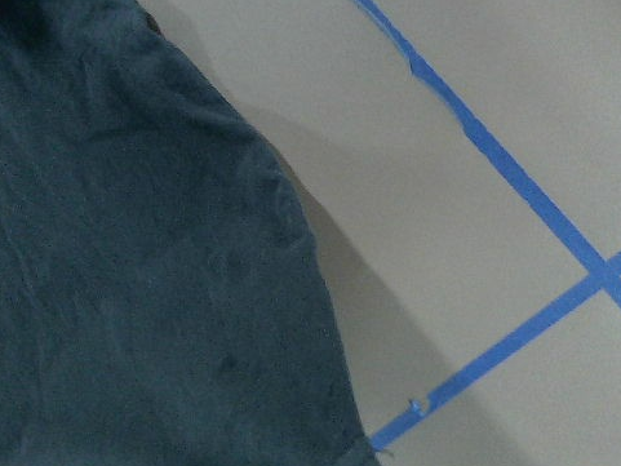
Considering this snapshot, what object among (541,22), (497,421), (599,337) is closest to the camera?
(541,22)

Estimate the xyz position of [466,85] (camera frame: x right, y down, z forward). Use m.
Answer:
(0.078, -0.074, 0.292)

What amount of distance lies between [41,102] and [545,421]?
0.32m

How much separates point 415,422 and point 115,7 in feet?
0.91

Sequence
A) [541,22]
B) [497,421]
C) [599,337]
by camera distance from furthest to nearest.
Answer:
[497,421] → [599,337] → [541,22]

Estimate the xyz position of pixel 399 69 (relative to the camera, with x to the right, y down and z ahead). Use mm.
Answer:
(45, -84, 299)

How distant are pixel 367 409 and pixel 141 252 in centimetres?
15.6

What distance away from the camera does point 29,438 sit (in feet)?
1.10

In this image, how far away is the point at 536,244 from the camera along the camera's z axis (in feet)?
0.99

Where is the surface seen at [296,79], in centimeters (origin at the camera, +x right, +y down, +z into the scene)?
(-0.8, -8.2, 31.4)

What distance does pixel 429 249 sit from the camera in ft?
1.04

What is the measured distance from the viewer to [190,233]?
0.32 meters

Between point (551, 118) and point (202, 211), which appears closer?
point (551, 118)

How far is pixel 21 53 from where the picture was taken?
0.32 m

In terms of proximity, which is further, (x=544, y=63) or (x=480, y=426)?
(x=480, y=426)

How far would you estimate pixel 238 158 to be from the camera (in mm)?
311

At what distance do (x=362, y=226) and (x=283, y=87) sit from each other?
0.282ft

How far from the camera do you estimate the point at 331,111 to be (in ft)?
1.03

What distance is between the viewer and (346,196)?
0.32 meters

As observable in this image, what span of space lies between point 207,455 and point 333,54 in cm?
21.4

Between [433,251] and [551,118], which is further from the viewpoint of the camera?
[433,251]

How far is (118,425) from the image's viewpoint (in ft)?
1.06

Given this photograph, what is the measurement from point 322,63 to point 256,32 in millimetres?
39
